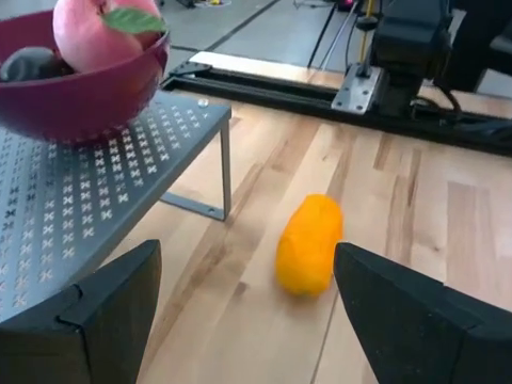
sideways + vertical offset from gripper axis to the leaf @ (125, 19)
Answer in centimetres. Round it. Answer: left: 7, up: 9
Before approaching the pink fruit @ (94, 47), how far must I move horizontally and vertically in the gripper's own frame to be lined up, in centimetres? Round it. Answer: left: 9, up: 7
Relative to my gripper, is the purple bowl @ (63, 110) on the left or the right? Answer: left
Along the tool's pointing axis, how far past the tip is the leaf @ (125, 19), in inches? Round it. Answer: 6
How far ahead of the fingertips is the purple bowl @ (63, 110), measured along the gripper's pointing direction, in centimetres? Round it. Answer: 11
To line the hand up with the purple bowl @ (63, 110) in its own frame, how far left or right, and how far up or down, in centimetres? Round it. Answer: left: 10, up: 3
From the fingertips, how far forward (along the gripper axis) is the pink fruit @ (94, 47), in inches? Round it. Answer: 6
